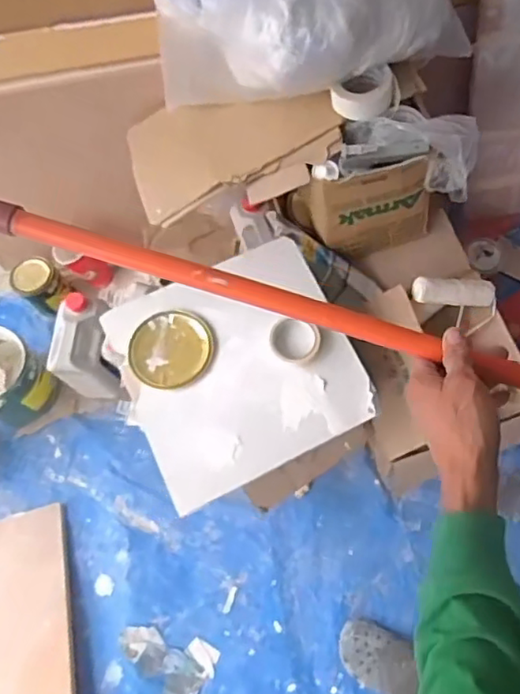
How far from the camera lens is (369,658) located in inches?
49.15

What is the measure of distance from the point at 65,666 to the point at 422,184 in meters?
1.198

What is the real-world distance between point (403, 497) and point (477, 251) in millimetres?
618

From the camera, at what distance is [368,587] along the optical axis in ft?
4.387

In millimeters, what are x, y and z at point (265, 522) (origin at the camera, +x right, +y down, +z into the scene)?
(29, 391, 1398)

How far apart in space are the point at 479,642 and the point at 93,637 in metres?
1.174

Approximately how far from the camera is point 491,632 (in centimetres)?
36.0

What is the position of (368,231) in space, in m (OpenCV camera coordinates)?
(0.246, -0.250, 1.282)

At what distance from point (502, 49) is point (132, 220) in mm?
978

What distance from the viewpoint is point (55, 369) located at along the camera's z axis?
1.371 metres

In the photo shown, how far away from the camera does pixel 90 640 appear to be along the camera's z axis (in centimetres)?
135.0

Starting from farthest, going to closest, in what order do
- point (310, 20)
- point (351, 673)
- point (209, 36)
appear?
point (351, 673) > point (209, 36) > point (310, 20)

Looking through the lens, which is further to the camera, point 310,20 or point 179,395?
point 179,395

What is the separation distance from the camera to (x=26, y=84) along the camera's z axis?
1326 mm

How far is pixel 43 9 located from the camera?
1197 millimetres

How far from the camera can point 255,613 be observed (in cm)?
133.9

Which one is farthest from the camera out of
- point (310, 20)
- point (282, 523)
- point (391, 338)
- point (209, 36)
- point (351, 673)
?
point (282, 523)

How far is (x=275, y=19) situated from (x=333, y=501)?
3.236ft

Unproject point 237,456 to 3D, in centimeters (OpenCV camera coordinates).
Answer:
(-2.6, 19.1, 110.3)

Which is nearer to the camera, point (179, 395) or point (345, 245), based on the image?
point (179, 395)

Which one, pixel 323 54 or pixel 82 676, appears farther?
pixel 82 676

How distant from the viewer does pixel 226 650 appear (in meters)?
1.323

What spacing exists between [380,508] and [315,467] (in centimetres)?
24.0
